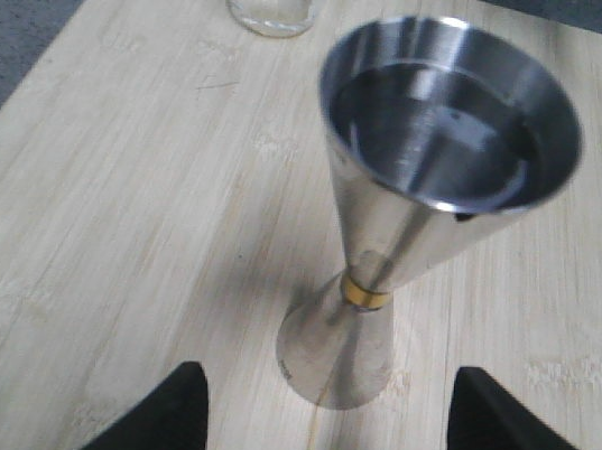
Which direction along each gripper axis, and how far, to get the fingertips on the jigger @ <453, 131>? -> right by 2.6 cm, up by 5.3 cm, forward by 2.0 cm
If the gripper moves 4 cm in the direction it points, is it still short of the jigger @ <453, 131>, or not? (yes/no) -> no
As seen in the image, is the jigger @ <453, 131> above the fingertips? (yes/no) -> yes
